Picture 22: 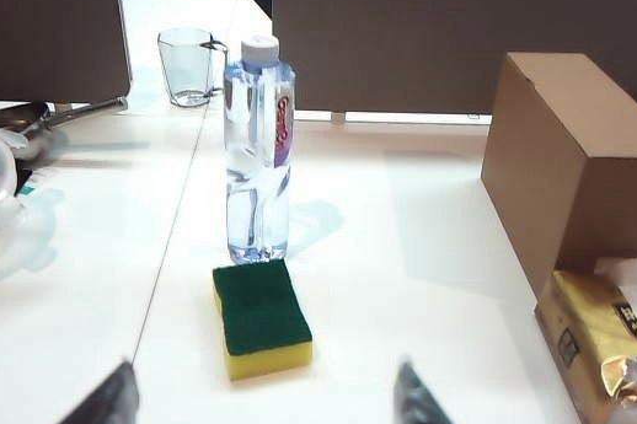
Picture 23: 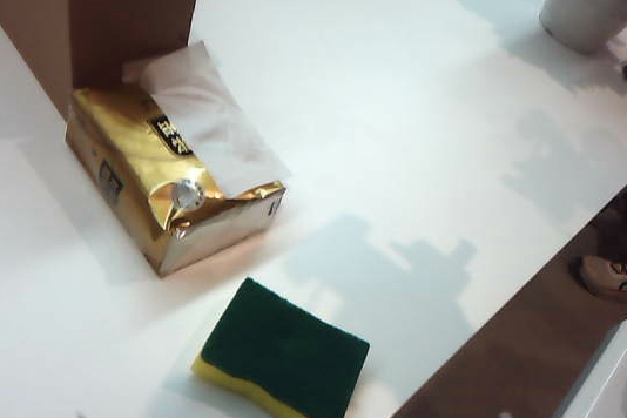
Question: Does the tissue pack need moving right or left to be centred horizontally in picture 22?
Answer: left

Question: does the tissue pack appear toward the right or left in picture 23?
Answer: left

